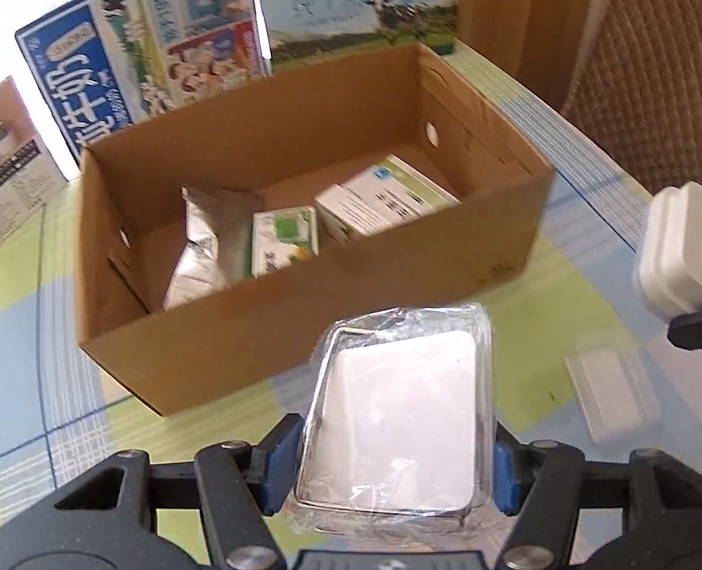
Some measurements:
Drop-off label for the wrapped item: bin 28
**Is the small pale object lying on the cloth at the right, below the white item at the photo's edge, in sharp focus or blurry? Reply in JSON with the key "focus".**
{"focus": "blurry"}

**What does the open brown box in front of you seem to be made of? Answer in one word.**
Cardboard

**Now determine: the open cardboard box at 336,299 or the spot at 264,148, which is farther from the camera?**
the spot at 264,148

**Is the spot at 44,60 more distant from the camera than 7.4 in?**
yep

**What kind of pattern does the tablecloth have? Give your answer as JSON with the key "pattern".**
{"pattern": "plaid"}

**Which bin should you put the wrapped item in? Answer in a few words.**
Bin 28

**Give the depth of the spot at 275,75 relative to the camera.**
about 15.9 in

